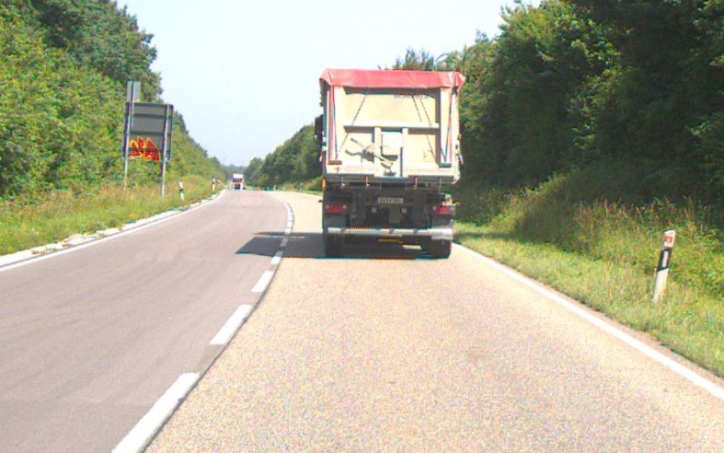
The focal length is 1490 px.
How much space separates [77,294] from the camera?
18.3 m

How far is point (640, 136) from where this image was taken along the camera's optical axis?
3818cm

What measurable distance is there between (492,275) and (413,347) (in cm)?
992

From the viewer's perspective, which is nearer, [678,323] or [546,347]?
[546,347]

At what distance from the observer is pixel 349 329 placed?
15.0 m

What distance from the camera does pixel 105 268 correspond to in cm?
2312

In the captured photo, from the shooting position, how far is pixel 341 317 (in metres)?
16.2

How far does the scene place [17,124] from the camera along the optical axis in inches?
1761

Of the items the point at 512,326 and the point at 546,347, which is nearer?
the point at 546,347

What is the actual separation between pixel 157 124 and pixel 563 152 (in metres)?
26.7

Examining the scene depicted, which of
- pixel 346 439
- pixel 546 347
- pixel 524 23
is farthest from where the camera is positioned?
pixel 524 23

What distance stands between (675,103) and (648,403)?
78.8 ft

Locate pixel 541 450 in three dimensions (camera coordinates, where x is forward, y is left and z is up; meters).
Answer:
(8.43, -1.02, -1.21)

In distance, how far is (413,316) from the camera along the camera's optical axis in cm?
1628

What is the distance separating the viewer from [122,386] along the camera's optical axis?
10.8 meters

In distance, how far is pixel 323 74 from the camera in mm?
26754

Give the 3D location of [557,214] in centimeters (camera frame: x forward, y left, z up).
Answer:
(3402, -451, 26)

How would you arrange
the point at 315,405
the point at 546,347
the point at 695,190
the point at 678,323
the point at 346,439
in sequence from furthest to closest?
the point at 695,190, the point at 678,323, the point at 546,347, the point at 315,405, the point at 346,439

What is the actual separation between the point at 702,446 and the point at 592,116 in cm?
3378

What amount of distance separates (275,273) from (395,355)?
34.5ft

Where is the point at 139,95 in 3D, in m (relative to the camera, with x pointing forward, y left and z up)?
(69.12, 10.30, 5.81)

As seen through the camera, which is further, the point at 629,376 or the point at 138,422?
the point at 629,376

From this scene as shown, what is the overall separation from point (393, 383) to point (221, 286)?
9.18 m
